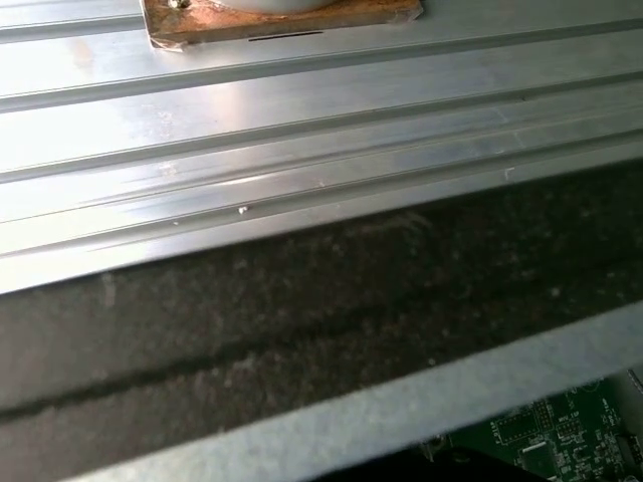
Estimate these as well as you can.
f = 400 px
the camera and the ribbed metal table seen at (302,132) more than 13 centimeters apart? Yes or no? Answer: Yes.
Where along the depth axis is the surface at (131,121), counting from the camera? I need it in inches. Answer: 8.1 inches.
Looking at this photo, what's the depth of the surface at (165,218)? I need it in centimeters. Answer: 20.0 centimeters.
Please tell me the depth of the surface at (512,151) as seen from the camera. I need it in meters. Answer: 0.239 meters.
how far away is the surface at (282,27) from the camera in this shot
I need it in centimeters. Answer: 22.6 centimeters.
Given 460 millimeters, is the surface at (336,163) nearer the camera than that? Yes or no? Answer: Yes.
